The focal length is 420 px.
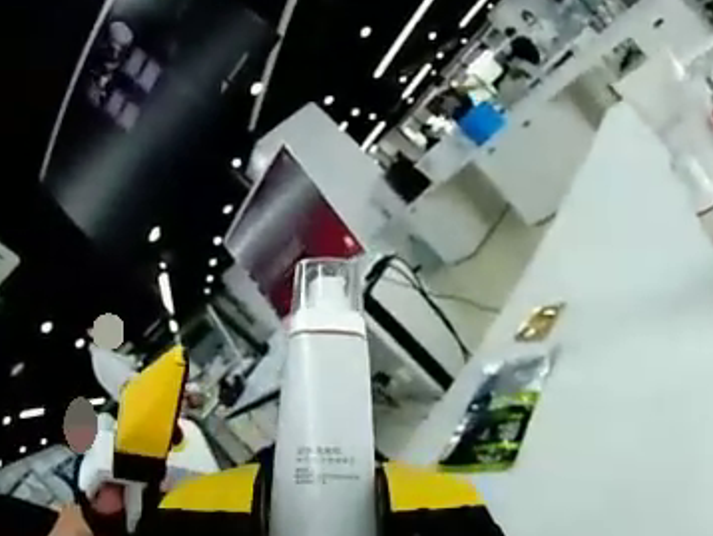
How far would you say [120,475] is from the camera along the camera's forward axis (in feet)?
0.43

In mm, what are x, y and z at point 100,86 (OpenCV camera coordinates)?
(-475, -353, 638)

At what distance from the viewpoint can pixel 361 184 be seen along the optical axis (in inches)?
189.59

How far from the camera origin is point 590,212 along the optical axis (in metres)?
0.61

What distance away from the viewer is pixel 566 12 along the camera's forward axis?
13.345ft

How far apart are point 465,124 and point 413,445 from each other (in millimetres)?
3019

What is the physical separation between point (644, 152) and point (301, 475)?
74.7 centimetres

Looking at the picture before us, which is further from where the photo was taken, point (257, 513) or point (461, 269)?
point (461, 269)

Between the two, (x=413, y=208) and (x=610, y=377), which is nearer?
(x=610, y=377)

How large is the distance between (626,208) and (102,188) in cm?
93.2

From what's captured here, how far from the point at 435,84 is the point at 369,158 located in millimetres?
1568

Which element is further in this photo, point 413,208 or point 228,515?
point 413,208

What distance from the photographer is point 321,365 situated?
12.3 cm

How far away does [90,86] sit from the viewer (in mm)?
642

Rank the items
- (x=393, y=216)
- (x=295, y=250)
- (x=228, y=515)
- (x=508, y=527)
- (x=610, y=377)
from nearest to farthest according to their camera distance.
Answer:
(x=228, y=515) → (x=508, y=527) → (x=610, y=377) → (x=295, y=250) → (x=393, y=216)

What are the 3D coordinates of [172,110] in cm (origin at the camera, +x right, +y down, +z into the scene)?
(-30.4, -26.9, 62.5)

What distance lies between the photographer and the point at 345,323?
5.34 inches

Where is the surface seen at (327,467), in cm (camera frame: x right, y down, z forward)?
(-0.7, 5.2, 10.1)

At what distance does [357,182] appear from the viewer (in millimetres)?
4818

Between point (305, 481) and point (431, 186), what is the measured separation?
3729 mm

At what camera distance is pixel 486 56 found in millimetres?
5001

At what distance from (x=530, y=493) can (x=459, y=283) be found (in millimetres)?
3341

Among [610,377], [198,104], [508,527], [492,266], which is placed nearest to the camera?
[508,527]
